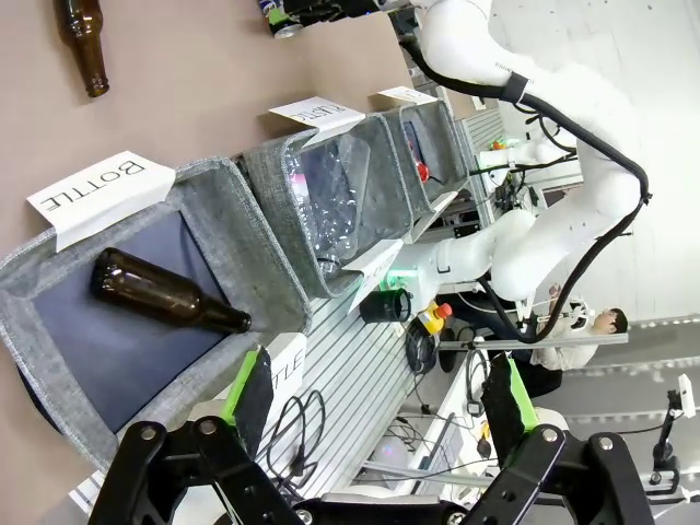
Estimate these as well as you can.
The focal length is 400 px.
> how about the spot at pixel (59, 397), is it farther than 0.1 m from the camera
yep
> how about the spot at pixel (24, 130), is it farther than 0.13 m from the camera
yep
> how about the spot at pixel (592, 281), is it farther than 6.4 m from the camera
nope
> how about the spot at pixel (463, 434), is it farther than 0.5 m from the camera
yep
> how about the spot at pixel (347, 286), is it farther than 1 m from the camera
nope
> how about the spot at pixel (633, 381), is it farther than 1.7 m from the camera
yep
